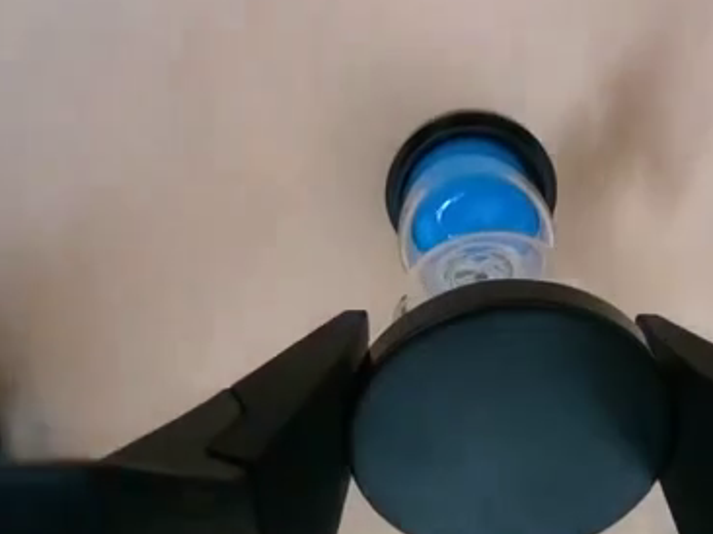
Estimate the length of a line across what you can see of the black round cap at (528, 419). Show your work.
Actual size ~ 4.4 cm
Edges: (353, 419), (669, 419)
Apparent size = 669 - 353 = 316 px
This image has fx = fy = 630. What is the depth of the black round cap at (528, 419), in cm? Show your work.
Distance from the camera = focal length * actual size / apparent size = 630 * 4.4 / 316 = 8.8 cm
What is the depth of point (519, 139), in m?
0.167
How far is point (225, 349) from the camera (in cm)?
19.9
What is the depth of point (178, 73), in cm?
18.4
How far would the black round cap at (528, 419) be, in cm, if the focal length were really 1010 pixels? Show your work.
Distance from the camera = focal length * actual size / apparent size = 1010 * 4.4 / 316 = 14.1 cm
